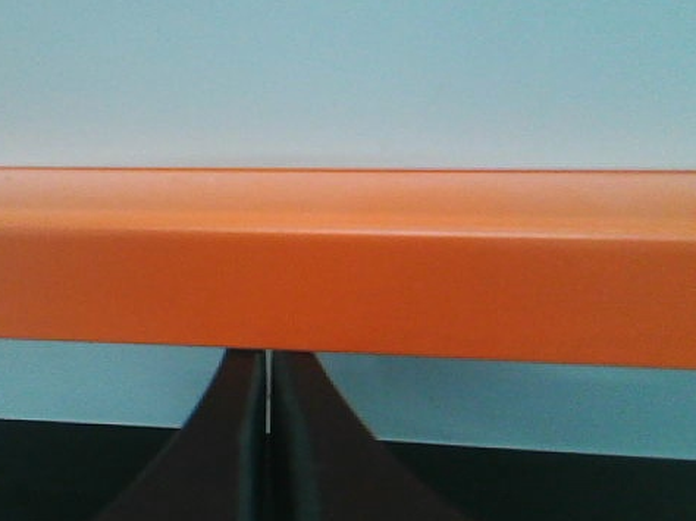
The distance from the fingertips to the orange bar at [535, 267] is 1.8in.
